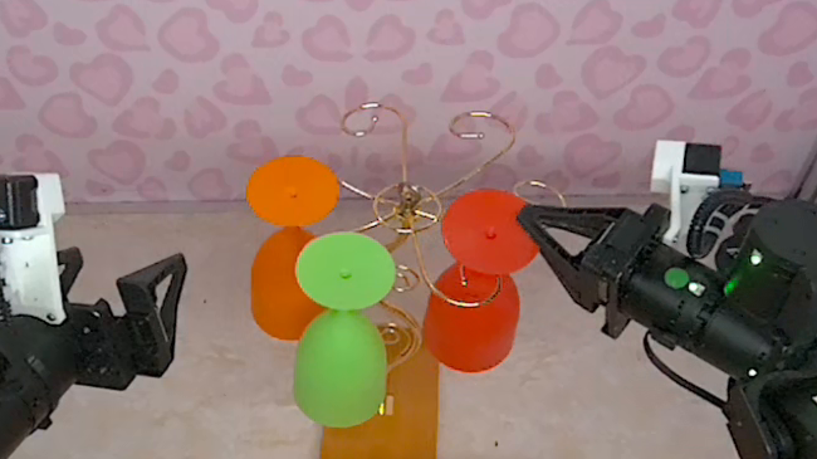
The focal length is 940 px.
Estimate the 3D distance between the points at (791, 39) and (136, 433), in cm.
86.8
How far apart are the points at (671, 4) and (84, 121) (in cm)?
69.9
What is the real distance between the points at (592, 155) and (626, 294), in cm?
60.8
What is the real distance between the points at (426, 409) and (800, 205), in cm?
51.6
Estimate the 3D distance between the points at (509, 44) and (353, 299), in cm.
52.8
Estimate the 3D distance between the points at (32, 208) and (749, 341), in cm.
45.6
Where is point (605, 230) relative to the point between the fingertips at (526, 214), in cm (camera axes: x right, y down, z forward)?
4.8, 1.5, -3.7
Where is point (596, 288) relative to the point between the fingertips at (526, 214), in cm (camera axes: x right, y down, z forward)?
3.3, 5.6, -6.7
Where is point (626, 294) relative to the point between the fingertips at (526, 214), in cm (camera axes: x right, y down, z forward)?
5.4, 6.0, -6.4
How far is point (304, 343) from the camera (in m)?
0.79
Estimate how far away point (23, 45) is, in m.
1.08
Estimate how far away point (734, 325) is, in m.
0.61
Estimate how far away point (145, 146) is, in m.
1.20
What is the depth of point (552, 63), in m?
1.11
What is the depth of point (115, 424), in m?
1.03
